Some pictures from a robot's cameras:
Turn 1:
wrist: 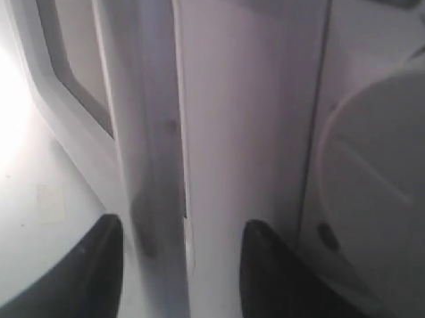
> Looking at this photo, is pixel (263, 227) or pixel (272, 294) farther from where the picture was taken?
Pixel (263, 227).
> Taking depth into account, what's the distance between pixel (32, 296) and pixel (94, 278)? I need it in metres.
0.012 meters.
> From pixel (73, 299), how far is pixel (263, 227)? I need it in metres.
0.051 meters.
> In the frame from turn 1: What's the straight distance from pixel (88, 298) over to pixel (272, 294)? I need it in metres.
0.036 meters.
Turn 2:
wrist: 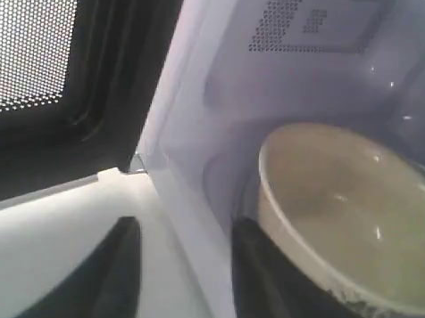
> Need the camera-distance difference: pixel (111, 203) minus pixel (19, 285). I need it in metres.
0.071 meters.
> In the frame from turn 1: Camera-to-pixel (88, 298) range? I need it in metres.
0.081 meters.
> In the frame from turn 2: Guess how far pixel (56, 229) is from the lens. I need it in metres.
0.292 meters.
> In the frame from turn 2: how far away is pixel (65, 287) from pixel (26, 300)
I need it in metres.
0.194 meters.
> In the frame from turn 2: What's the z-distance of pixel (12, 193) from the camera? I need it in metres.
0.296 meters.
